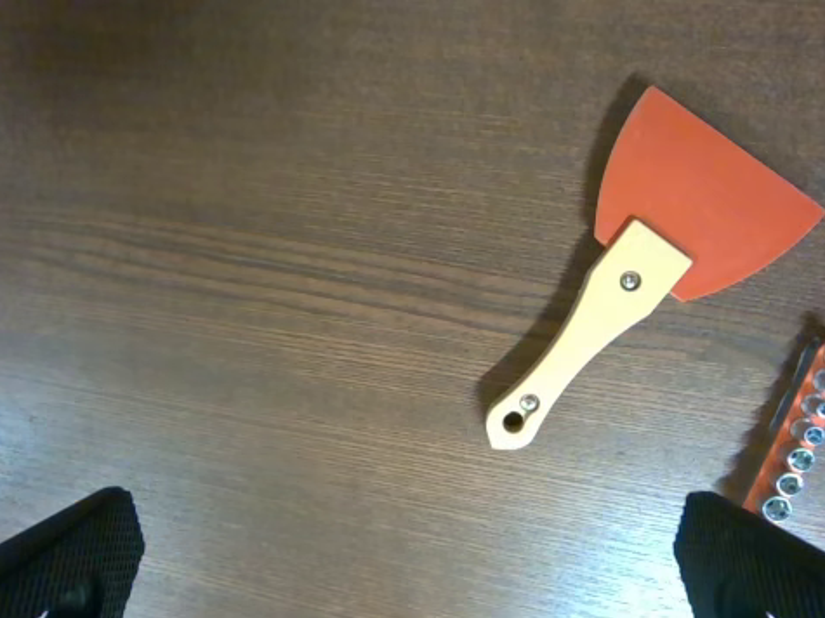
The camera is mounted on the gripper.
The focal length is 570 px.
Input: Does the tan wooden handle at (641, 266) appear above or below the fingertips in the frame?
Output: Above.
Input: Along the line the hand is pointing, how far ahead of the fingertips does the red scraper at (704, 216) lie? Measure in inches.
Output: 7.3
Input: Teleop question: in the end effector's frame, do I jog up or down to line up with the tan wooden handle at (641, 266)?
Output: down
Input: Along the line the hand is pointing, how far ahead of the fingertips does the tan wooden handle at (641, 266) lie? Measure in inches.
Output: 7.1
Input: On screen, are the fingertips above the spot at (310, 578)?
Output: Yes.
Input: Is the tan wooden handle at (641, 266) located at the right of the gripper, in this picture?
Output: Yes.
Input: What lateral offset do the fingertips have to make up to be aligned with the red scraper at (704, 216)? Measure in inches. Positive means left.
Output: -5.5
